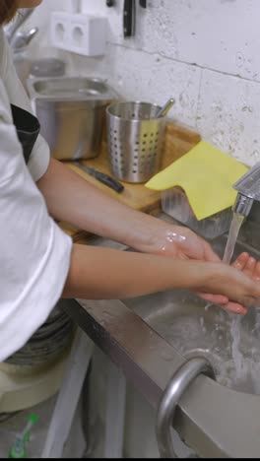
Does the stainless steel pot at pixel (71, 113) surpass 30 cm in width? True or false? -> false
